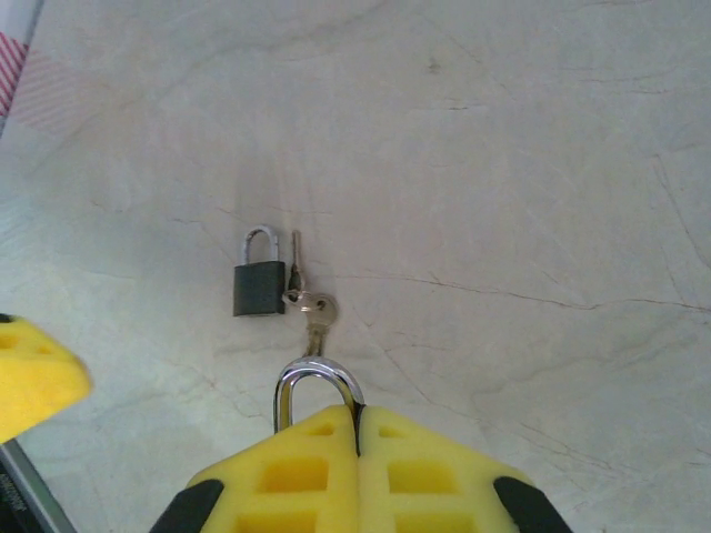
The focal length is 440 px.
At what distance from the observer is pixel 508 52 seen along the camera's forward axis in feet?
0.62

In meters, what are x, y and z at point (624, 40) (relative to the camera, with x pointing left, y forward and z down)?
(-0.105, 0.166, -0.087)

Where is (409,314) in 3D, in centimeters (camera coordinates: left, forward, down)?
(-2.7, 19.6, 2.1)

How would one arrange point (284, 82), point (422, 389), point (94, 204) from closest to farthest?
point (422, 389) → point (284, 82) → point (94, 204)

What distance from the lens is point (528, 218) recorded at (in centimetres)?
17.5

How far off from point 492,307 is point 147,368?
0.23 m

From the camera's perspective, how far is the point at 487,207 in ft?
0.61

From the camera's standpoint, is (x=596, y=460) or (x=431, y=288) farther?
(x=431, y=288)

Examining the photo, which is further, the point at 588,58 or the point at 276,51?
the point at 276,51

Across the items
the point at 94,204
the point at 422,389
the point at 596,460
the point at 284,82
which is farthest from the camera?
the point at 94,204

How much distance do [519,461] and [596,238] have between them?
0.292 feet

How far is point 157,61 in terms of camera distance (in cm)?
33.3

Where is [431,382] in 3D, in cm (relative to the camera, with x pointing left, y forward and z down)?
(-3.5, 18.7, 4.9)

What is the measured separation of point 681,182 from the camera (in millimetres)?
150

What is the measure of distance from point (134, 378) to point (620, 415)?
279 millimetres

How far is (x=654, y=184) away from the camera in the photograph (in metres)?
0.15

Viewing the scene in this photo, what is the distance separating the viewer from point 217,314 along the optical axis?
0.26 meters

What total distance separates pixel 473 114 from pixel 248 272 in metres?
0.14

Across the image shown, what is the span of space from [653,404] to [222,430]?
0.21 meters

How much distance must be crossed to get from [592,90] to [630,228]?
57 mm

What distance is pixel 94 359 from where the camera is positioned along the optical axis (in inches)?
12.65

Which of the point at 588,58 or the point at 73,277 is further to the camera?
the point at 73,277

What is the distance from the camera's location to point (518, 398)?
168mm
